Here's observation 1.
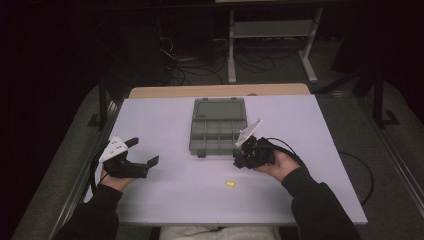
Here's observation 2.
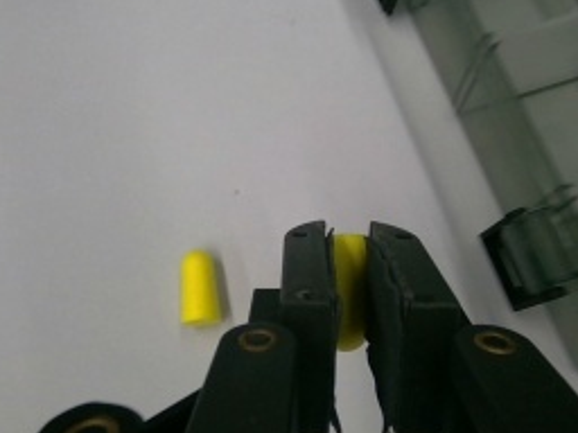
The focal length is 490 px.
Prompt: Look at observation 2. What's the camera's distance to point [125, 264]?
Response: 17.1 cm

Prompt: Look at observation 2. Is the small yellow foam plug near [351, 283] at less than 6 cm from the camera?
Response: No

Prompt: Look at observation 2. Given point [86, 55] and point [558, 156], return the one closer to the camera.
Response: Point [558, 156]

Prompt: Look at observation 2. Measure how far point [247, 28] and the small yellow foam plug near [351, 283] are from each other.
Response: 14.1 cm

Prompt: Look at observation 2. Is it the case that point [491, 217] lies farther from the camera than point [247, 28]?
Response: No

